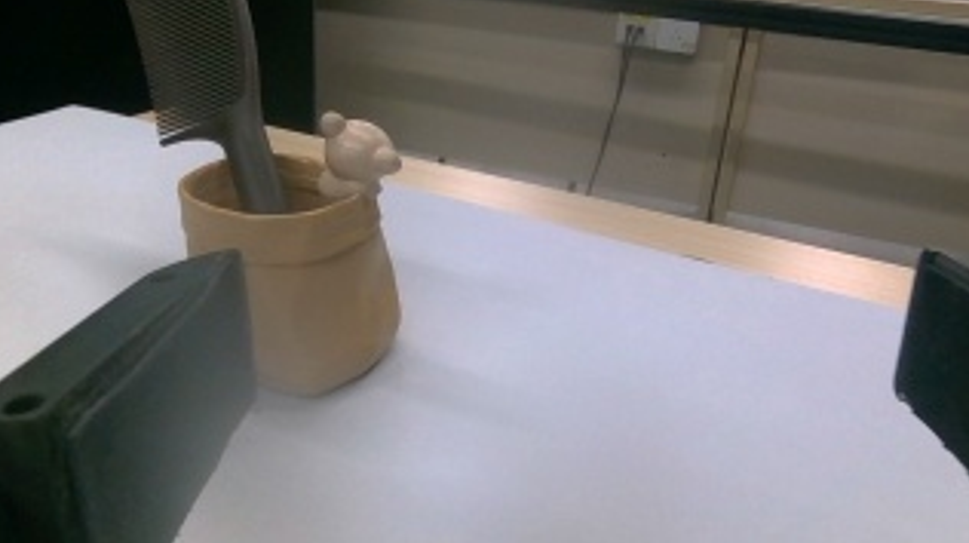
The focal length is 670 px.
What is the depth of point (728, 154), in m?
1.45
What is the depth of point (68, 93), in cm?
100.2
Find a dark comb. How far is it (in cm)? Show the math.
Location: (197, 41)
Edge pixels: (151, 86), (254, 57)
Size in the image = √((254 − 151)² + (86 − 57)²) = 107 px
Physical size ≈ 4.9 cm
Depth = focal length × physical size / size in the image = 670 × 4.9 / 107 = 30.7 cm
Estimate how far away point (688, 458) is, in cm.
24.3
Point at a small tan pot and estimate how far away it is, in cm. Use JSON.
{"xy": [295, 277], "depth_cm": 24.2}
